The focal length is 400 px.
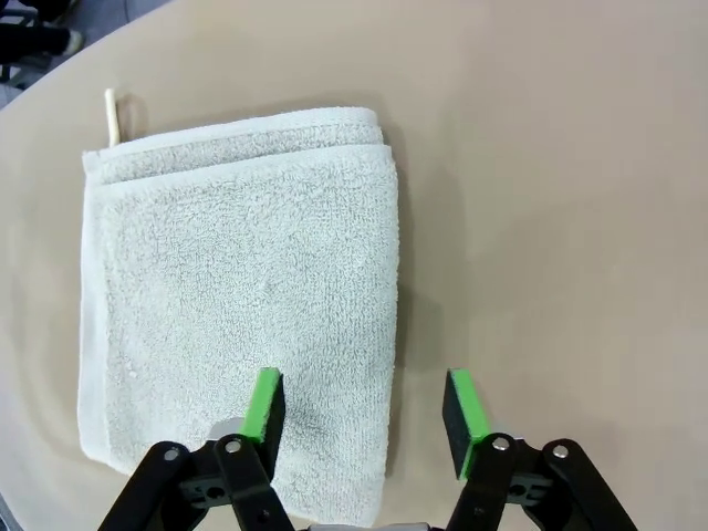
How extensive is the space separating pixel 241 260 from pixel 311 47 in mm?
101

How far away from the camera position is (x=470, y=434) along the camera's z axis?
0.332 ft

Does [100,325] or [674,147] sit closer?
[674,147]

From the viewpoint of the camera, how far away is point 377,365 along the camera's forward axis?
0.159m

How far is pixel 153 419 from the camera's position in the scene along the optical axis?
0.190m

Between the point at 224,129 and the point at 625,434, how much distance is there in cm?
23.8

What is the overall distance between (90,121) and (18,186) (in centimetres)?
11.0

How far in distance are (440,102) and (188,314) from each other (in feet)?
0.491

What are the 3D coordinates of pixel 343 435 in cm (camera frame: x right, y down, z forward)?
(-0.5, 6.9, 16.4)

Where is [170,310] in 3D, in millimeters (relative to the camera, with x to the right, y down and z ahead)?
(-91, 18, 185)

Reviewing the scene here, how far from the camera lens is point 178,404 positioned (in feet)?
0.621

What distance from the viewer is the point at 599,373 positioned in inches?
6.04

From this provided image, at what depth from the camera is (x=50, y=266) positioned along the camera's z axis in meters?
0.231

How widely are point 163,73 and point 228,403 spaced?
0.576 feet

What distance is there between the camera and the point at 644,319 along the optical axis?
144 millimetres

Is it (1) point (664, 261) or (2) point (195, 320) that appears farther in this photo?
(2) point (195, 320)

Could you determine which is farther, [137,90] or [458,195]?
[137,90]

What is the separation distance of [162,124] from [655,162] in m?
0.237

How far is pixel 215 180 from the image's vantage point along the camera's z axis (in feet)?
0.551

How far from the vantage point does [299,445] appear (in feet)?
0.551

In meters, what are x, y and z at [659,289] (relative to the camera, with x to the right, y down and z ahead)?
(0.133, 0.007, 0.139)
